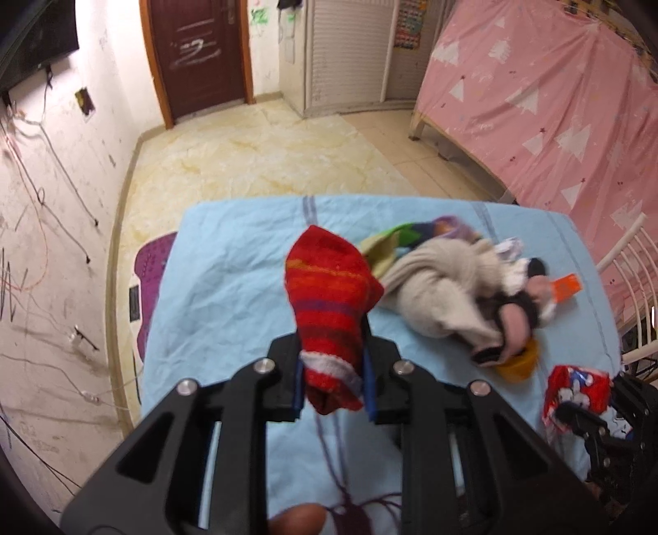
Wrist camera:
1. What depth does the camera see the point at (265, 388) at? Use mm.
~73 millimeters
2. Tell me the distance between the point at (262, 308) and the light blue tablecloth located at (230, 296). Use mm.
~29 millimeters
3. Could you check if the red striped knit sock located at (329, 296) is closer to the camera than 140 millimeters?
yes
